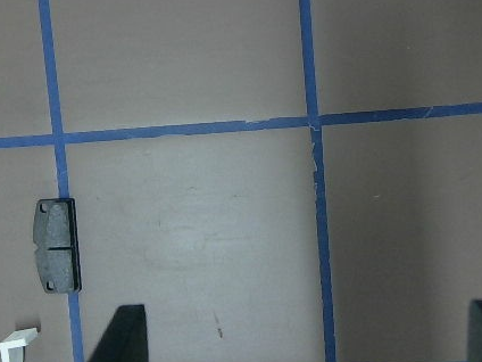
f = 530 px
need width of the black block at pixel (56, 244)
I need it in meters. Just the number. 0.040
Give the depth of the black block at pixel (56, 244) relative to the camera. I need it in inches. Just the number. 19.3
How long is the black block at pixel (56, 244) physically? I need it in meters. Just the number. 0.089
